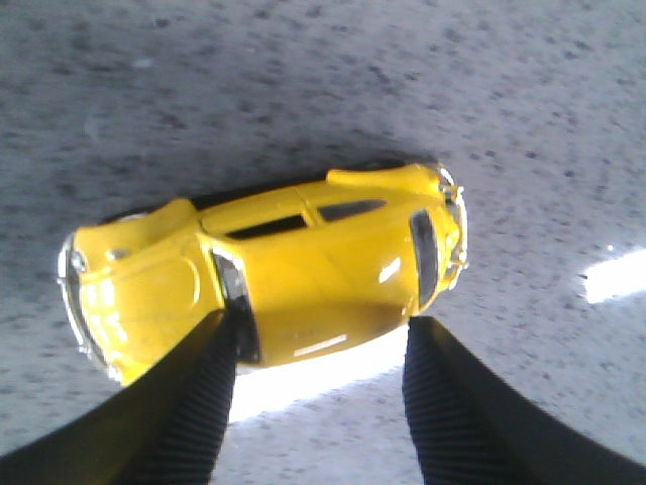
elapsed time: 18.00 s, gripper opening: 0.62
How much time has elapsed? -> 18.00 s
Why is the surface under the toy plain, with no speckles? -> It isn't plain; it's speckled.
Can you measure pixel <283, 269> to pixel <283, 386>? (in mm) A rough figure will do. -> The distance separating pixel <283, 269> and pixel <283, 386> is roughly 51 millimetres.
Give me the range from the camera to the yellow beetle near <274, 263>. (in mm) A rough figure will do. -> Seen from the camera, the yellow beetle near <274, 263> lies at a depth of 111 millimetres.
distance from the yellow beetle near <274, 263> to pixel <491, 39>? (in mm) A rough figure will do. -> Measured in 3D, the distance from the yellow beetle near <274, 263> to pixel <491, 39> is 88 millimetres.
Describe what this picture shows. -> A shiny yellow toy car lies on a speckled grey surface, with two dark gripper fingers reaching in from the bottom edge.
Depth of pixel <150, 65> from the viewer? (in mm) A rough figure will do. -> From the viewpoint of this photo, pixel <150, 65> is 118 millimetres away.
